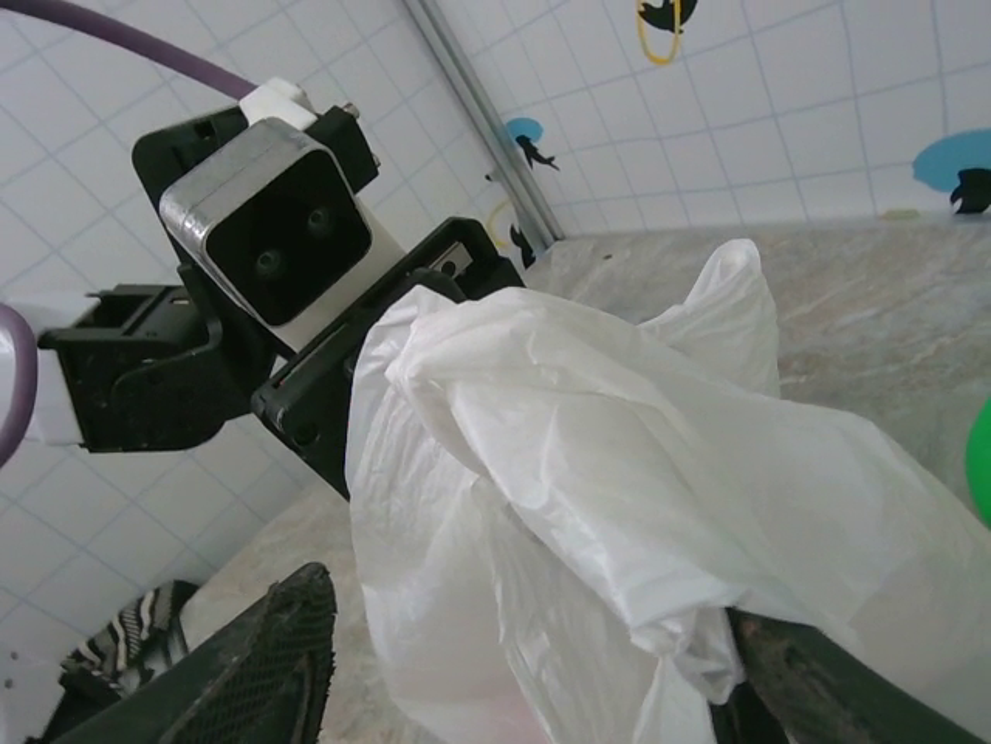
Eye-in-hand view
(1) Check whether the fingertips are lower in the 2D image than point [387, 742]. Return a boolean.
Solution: false
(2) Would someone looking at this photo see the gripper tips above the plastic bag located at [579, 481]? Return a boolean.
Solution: false
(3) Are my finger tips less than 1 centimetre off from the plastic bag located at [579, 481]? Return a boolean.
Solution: false
